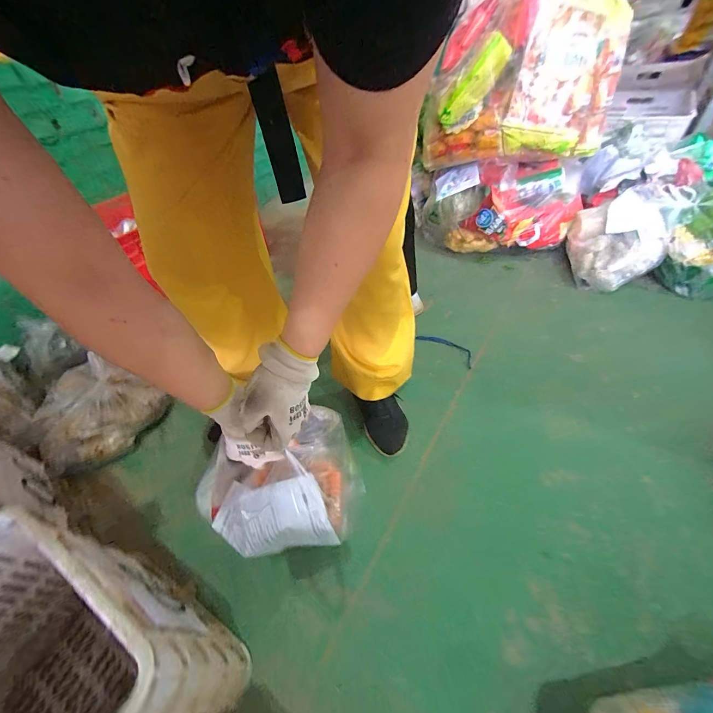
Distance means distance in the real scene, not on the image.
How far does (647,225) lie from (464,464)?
0.844m

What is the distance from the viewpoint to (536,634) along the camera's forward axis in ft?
1.562

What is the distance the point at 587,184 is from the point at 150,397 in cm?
161.9

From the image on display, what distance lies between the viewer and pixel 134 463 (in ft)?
2.432

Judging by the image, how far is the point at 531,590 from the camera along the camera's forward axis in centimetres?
51.2

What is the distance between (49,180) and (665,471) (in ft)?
3.165

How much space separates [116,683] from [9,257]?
25.31 inches

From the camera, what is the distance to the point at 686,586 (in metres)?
0.482

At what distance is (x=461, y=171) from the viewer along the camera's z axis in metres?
1.020

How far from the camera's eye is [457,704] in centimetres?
43.8

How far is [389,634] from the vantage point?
19.62 inches

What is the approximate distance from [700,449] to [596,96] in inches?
34.99

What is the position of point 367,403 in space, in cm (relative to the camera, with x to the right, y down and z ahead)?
(2.6, 10.8, 72.0)

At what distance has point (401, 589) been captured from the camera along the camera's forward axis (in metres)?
0.542

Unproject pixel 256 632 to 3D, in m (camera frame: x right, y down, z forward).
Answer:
(-0.161, 0.446, 0.506)

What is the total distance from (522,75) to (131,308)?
1053 mm

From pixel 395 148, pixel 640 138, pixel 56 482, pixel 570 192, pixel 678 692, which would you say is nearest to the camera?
pixel 395 148

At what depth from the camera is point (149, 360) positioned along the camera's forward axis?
299 millimetres

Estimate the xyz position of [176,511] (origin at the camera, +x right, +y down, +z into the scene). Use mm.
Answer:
(-382, 328, 667)

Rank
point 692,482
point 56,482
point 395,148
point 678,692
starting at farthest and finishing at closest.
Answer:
point 56,482
point 692,482
point 678,692
point 395,148

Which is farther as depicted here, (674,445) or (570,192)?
(570,192)

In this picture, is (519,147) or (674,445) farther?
(519,147)

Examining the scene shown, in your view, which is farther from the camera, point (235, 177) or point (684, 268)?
point (684, 268)
